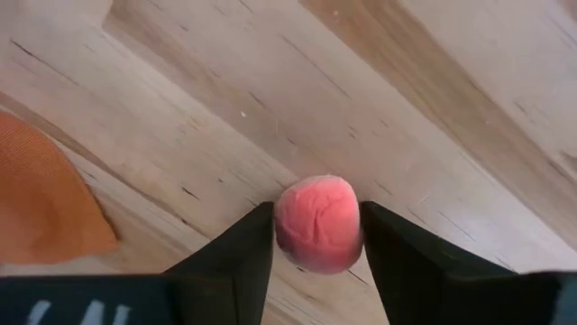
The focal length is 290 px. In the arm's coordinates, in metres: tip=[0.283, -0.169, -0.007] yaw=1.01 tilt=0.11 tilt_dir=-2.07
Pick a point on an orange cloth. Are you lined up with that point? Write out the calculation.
Orange cloth: pixel (55, 227)
Going straight down, the gripper lands at: (323, 212)
Gap right in the picture ≈ -0.105 m
Gap up in the picture ≈ -0.008 m
Picture right, in the arm's axes = (cos(yaw), sin(yaw)) = (cos(1.01), sin(1.01)) = (0.532, 0.847)
Picture up, in the arm's axes = (-sin(yaw), cos(yaw)) = (-0.847, 0.532)
Move = gap right * picture right + gap up * picture up = -0.105 * (0.532, 0.847) + (-0.008) * (-0.847, 0.532) = (-0.049, -0.093) m
Goal = tip + move = (0.283, -0.169) + (-0.049, -0.093) = (0.234, -0.262) m
Distance to move = sqrt((-0.049)^2 + (-0.093)^2) = 0.105 m
Lined up (within 0.02 m)? 0.105 >= 0.02, so no
